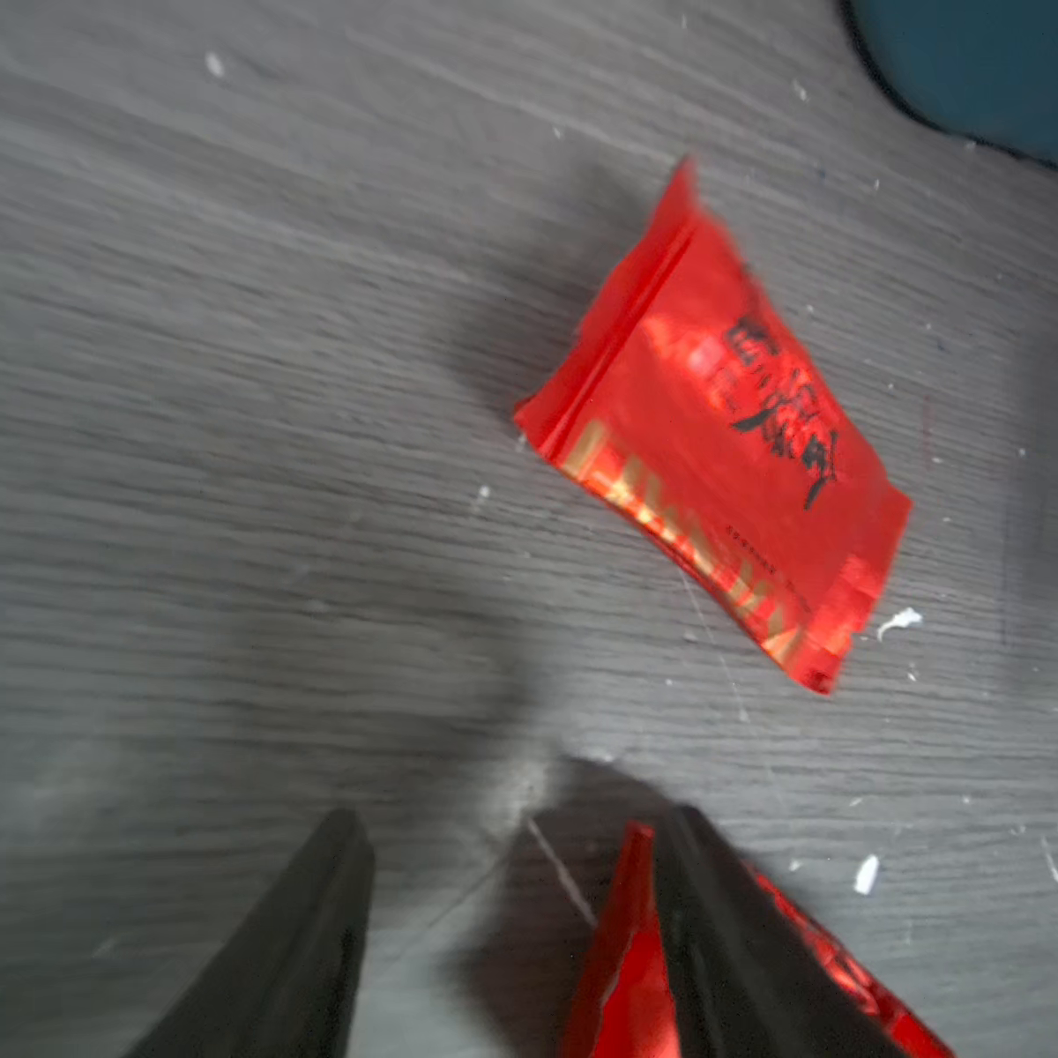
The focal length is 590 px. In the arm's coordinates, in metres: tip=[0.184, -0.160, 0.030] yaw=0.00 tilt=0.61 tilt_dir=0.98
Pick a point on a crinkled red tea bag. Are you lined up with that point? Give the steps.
Crinkled red tea bag: at (689, 416)
Going straight down, the gripper lands at: (461, 798)
Gap right in the picture ≈ 0.034 m
Gap up in the picture ≈ 0.066 m
Picture right, in the arm's axes = (cos(yaw), sin(yaw)) = (cos(0.00), sin(0.00)) = (1.000, 0.000)
Picture up, in the arm's axes = (-sin(yaw), cos(yaw)) = (0.000, 1.000)
Move = gap right × picture right + gap up × picture up = 0.034 × (1.000, 0.000) + 0.066 × (0.000, 1.000) = (0.034, 0.066) m
Goal = tip + move = (0.184, -0.160) + (0.034, 0.066) = (0.218, -0.094) m
Distance to move = √(0.034² + 0.066²) = 0.074 m
Lined up (within 0.02 m)? 0.074 ≥ 0.02, so no
